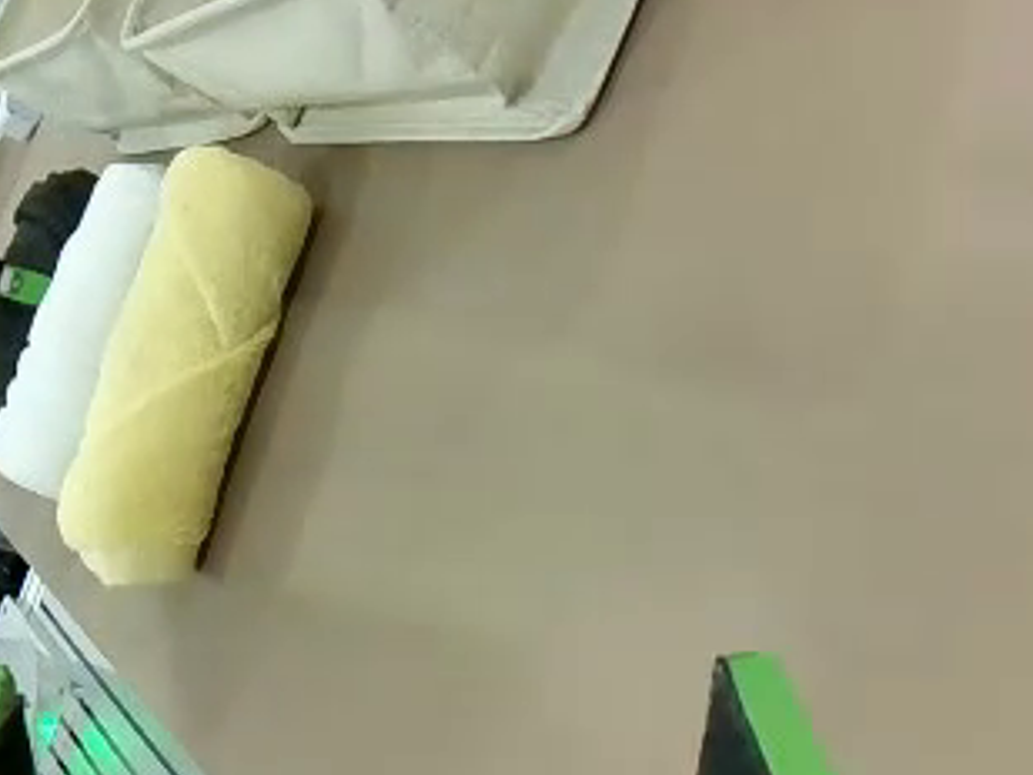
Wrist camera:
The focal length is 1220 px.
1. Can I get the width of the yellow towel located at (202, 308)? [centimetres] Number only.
7.7
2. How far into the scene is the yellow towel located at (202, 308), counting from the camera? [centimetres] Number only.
59.0
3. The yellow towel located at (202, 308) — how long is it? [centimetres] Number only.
22.1
